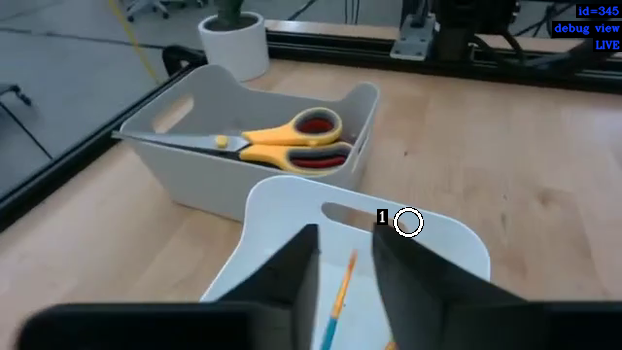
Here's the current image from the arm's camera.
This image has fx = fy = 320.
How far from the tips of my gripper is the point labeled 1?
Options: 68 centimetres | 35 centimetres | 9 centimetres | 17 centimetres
9 centimetres
